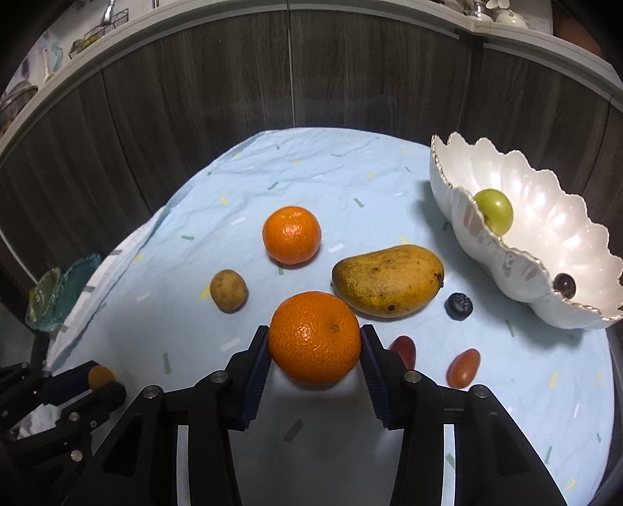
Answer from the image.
the mandarin @ [314, 341] aperture needed:
4 cm.
distance the pale blue confetti-print cloth @ [148, 320] to the mandarin @ [314, 341]:
14 cm.
deeper of the mandarin @ [314, 341] and the pale blue confetti-print cloth @ [148, 320]:
The pale blue confetti-print cloth.
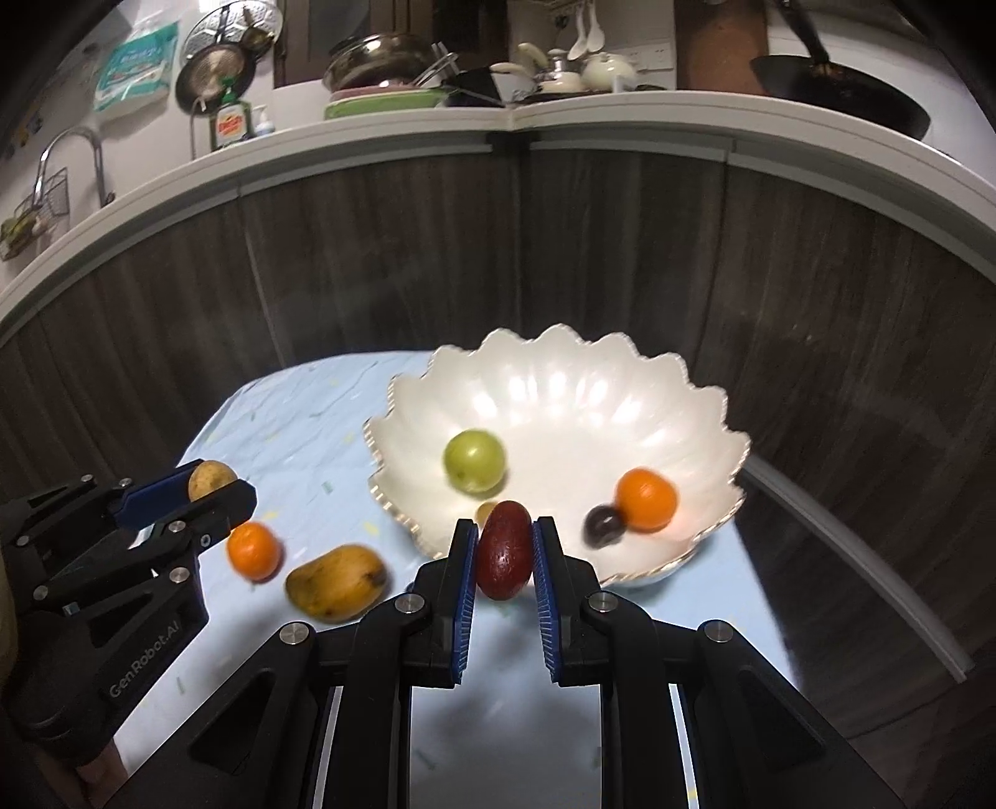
the green fruit @ [475, 456] aperture needed:
5 cm.
distance the white scalloped bowl @ [576, 411] to the green fruit @ [475, 456]:
14 cm.
deeper of the green fruit @ [475, 456] and the white scalloped bowl @ [576, 411]:
The white scalloped bowl.
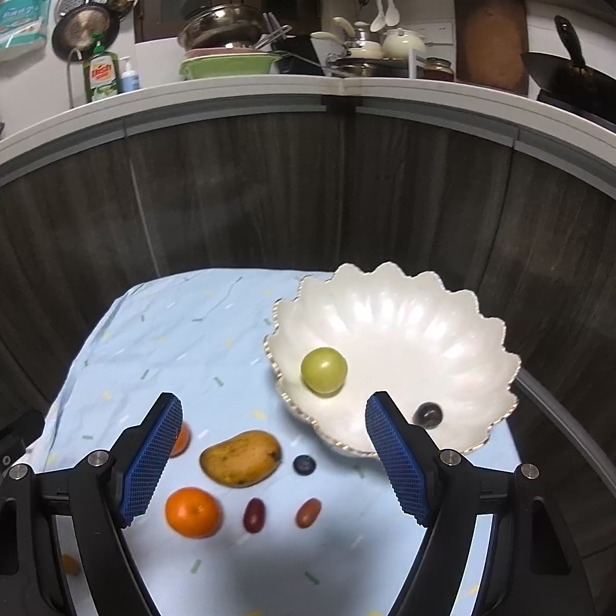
the green grape @ [324, 370] aperture needed:
5 cm.
distance the green grape @ [324, 370] to the pale blue confetti-print cloth @ [188, 334]:
21 cm.
deeper of the green grape @ [324, 370] and the pale blue confetti-print cloth @ [188, 334]:
The pale blue confetti-print cloth.
